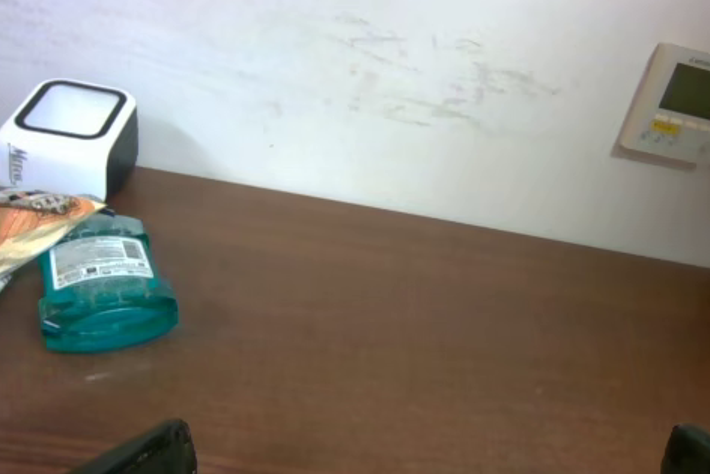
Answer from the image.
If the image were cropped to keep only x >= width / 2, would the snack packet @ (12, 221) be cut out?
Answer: Yes
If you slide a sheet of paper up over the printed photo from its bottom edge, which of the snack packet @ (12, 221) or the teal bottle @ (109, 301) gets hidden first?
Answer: The teal bottle
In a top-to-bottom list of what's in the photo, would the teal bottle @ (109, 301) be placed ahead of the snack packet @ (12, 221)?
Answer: No
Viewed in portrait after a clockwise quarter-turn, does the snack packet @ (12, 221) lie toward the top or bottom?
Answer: Top
